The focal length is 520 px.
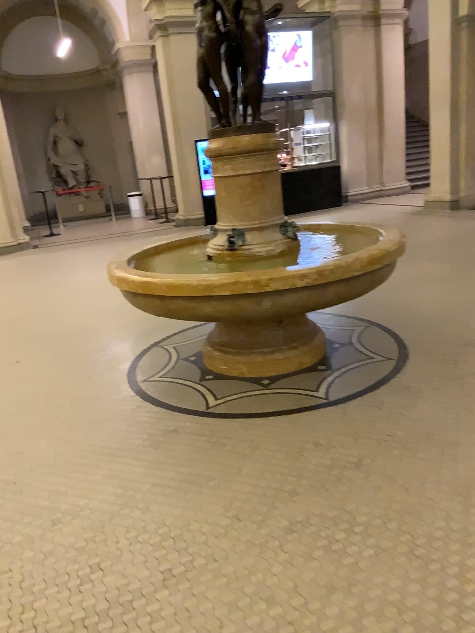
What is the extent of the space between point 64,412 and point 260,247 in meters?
1.58

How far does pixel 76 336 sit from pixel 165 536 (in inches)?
114

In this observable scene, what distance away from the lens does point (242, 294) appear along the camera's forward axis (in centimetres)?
268

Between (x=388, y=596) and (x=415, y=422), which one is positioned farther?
(x=415, y=422)

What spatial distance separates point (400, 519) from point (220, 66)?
104 inches

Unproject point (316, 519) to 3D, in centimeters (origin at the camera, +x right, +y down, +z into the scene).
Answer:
(31, 81, 203)

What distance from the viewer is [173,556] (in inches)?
75.7

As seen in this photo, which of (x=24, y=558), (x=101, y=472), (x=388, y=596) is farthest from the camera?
(x=101, y=472)

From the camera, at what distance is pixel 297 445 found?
2559 mm

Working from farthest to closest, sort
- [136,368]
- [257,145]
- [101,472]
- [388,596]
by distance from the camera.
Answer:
[136,368], [257,145], [101,472], [388,596]

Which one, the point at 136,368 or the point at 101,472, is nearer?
the point at 101,472

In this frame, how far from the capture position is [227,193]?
3338mm

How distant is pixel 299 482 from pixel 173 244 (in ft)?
8.06

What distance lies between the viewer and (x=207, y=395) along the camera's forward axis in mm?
3184

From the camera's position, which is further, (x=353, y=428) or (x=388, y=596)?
(x=353, y=428)

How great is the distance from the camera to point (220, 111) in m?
3.33

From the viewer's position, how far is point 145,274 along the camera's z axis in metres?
3.14

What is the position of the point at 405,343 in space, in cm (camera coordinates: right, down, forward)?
(117, 24, 363)

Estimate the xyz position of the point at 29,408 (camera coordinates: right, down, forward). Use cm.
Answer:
(-130, 62, 331)

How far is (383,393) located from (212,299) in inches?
44.0

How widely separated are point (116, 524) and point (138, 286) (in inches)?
50.4

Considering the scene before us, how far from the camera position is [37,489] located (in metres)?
2.43

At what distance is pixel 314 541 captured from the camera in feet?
6.28
